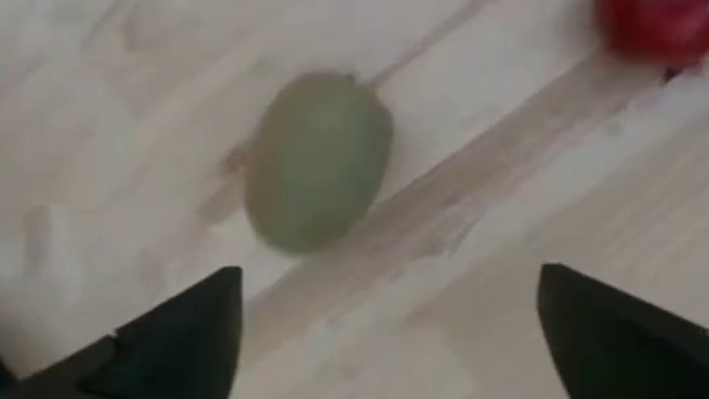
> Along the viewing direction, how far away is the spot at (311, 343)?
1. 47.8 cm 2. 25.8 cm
2. 25.8 cm
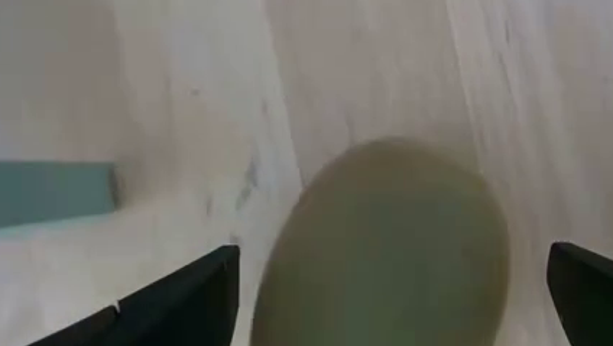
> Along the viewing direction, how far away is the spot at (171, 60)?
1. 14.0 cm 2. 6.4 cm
1. 14.0 cm
